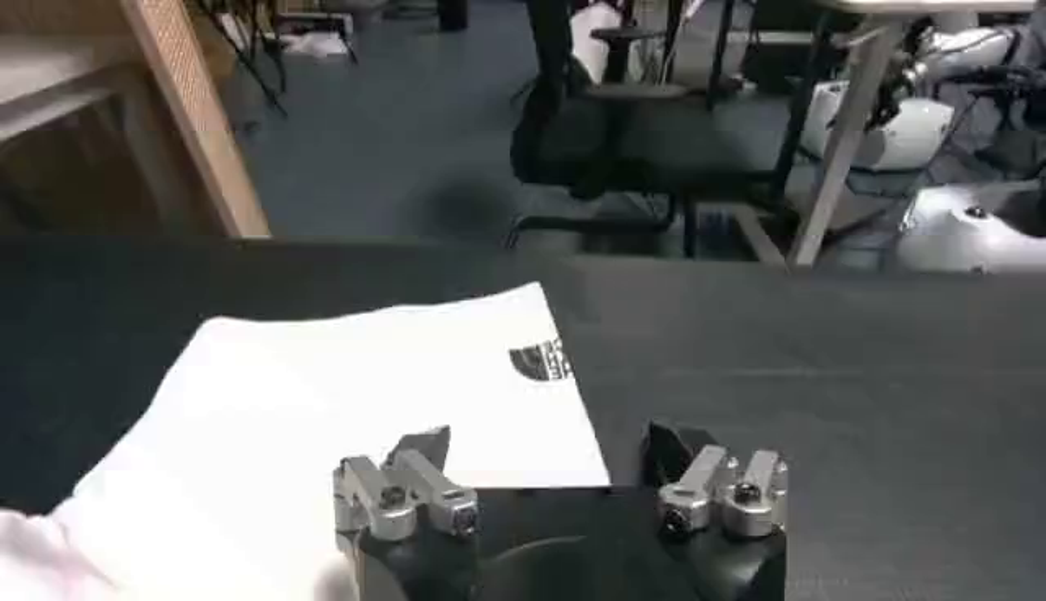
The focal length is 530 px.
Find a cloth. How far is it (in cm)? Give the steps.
Location: (193, 518)
Edge pixels: (82, 479), (589, 424)
Span in the image = √((589 − 82)² + (479 − 424)²) = 510 px
Physical span ≈ 20.8 cm
Distance = focal length × physical span / span in the image = 530 × 20.8 / 510 = 21.6 cm
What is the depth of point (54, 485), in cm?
21.0
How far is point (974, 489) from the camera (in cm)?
20.5
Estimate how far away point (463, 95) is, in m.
3.376
